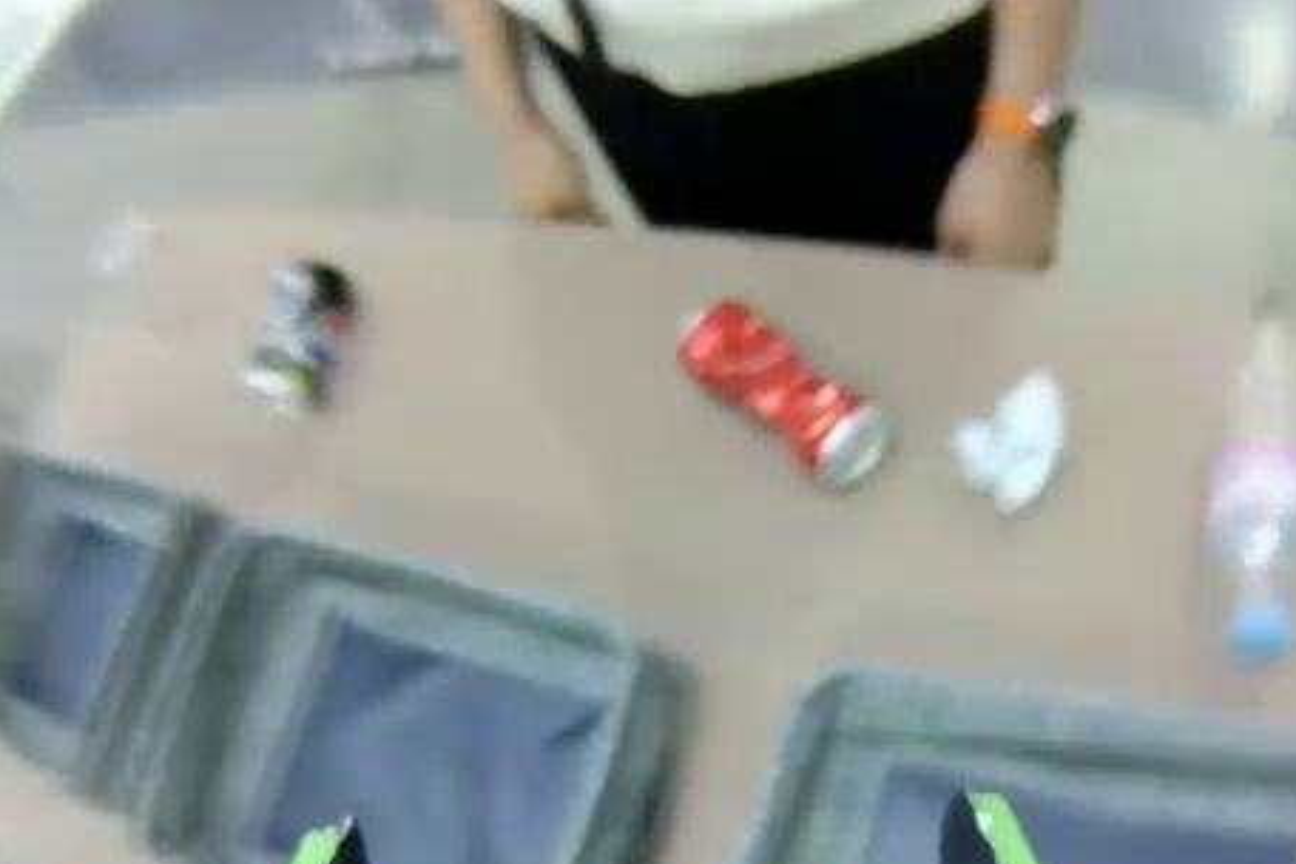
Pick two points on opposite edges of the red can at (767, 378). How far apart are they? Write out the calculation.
Actual span ≈ 13.4 cm
Endpoints: (694, 319), (876, 466)
Span in the image = sqrt((876 - 694)^2 + (466 - 319)^2) = 234 px
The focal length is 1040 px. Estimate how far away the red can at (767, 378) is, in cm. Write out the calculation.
Distance from the camera = focal length * actual span / span in the image = 1040 * 13.4 / 234 = 59.6 cm
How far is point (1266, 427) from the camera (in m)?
0.490
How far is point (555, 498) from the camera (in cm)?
64.0
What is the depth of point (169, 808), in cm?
59.1
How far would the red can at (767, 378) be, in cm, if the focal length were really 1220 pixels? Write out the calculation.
Distance from the camera = focal length * actual span / span in the image = 1220 * 13.4 / 234 = 69.9 cm
